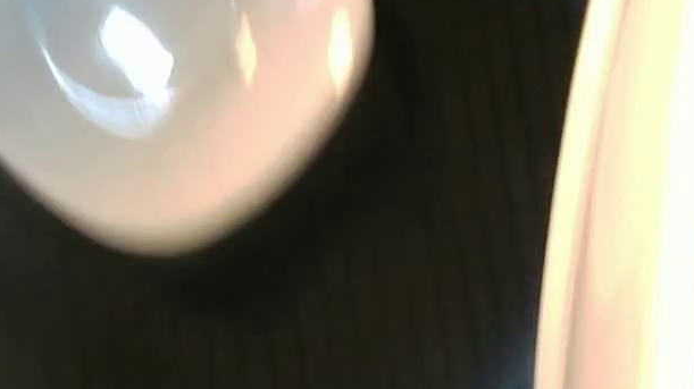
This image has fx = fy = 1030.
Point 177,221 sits 11.6in from the camera.
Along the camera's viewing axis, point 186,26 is 12.8in out.
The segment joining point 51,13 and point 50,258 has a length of 3.0in.
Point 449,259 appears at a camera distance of 14.3in.
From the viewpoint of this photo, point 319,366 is 13.6in away.
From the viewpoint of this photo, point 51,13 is 12.3in away.
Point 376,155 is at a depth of 14.0in.
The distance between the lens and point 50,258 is 12.4in.
